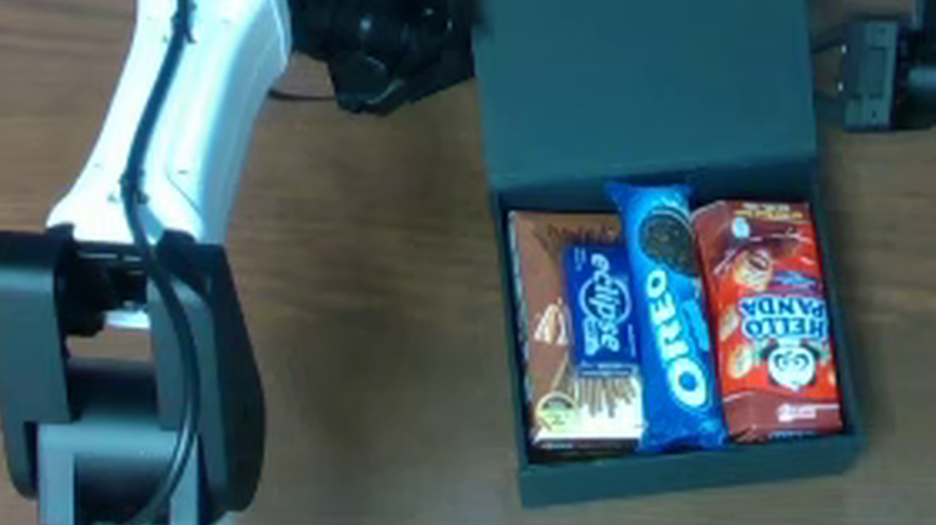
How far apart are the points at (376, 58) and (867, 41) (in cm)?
28.1
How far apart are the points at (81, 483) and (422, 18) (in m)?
0.361
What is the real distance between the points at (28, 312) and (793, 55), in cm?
49.3
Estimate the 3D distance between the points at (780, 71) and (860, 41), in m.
0.059
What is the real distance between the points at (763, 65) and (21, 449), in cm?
50.1
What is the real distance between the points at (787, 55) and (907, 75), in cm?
8.3
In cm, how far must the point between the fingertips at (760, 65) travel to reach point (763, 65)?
0.5
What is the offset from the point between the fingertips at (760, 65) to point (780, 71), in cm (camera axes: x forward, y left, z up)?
-1.1, -1.1, -0.6
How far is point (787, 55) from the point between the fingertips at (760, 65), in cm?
2.1
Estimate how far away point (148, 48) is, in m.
0.670
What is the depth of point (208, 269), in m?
0.589
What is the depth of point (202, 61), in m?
0.664
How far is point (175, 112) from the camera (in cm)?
64.5
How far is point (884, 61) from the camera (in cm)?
89.3
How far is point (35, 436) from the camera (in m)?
0.624
